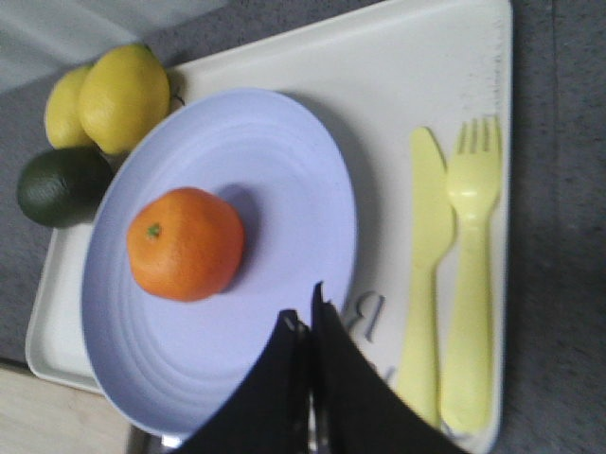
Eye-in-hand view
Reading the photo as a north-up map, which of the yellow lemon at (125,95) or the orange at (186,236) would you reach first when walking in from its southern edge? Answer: The orange
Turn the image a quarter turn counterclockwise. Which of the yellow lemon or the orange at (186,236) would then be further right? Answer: The orange
